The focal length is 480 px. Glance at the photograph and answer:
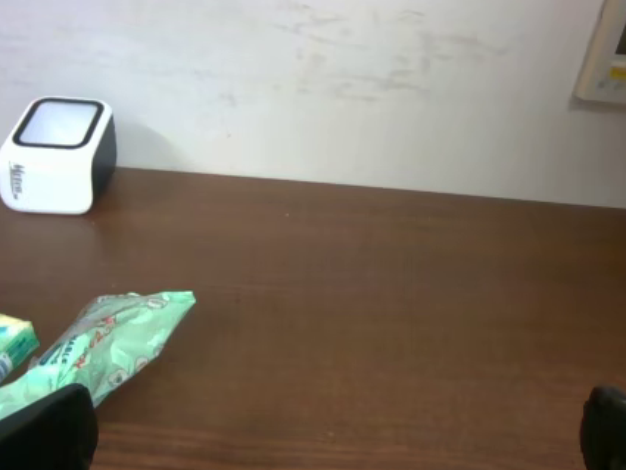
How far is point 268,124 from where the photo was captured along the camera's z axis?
0.611m

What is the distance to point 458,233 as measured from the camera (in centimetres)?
54.5

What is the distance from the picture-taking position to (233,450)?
0.276 meters

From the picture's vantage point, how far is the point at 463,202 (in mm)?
630

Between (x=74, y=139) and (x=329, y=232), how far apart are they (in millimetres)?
284

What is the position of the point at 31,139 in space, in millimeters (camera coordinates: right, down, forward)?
(-288, -98, 500)

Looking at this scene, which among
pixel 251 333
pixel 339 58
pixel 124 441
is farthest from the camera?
pixel 339 58

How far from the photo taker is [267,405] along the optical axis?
1.003ft

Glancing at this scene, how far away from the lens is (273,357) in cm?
34.5

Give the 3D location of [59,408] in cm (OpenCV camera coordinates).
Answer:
(-4.5, 3.1, 8.6)

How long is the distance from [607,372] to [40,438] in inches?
15.69

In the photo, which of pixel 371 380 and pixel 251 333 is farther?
pixel 251 333

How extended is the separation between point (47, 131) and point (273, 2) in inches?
11.11

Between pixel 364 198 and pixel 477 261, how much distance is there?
175mm

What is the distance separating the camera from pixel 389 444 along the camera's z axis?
28.8 centimetres

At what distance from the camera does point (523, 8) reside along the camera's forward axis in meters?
0.551

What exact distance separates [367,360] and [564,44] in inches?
18.78

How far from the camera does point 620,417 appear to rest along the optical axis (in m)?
0.080

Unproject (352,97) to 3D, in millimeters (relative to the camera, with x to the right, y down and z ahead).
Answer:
(50, -171, 596)

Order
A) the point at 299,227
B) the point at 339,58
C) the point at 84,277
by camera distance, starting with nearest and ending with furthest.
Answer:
the point at 84,277 → the point at 299,227 → the point at 339,58

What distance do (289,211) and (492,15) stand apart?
1.093ft

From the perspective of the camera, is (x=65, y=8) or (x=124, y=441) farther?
(x=65, y=8)

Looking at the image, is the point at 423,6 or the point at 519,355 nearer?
the point at 519,355
